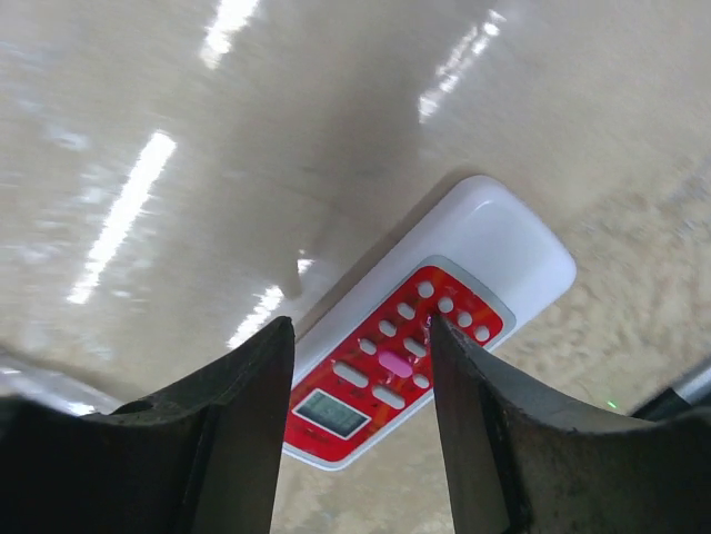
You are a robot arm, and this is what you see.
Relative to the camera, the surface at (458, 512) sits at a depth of 4.0 inches.
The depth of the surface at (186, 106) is 4.9 inches.
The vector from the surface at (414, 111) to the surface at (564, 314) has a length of 4.0 inches.
